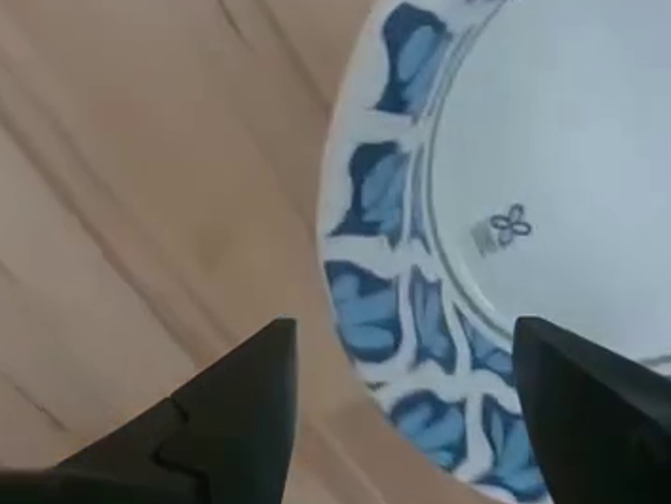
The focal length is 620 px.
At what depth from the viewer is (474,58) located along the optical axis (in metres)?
0.162

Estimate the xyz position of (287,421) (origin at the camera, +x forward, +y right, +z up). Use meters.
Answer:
(0.093, -0.007, -0.025)

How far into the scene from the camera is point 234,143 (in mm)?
163

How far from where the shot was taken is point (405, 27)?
0.375ft

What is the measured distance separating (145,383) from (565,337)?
0.132m

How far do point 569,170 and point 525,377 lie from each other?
9.6cm

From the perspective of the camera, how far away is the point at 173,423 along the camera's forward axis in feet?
0.225

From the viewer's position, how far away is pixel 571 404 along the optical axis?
0.084 m

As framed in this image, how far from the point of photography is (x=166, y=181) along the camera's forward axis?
165 millimetres

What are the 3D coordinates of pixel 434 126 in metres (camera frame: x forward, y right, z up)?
(0.168, 0.027, 0.034)

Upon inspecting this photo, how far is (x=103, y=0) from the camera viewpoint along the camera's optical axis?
0.482 feet

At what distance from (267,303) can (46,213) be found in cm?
6.4

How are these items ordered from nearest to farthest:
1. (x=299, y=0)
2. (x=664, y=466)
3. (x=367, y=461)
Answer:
1. (x=664, y=466)
2. (x=299, y=0)
3. (x=367, y=461)

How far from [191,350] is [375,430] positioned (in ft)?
0.214

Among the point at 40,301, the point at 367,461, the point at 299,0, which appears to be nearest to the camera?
the point at 299,0

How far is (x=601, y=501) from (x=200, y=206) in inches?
4.83

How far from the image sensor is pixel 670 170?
18.1cm

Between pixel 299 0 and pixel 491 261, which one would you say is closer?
pixel 299 0

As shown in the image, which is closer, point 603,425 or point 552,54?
point 603,425

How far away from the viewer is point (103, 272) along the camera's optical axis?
17.2cm

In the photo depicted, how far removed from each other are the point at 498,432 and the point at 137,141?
0.396 feet

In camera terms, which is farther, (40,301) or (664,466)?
(40,301)

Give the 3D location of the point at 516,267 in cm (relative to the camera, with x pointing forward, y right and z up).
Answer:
(18.7, 5.5, -0.5)
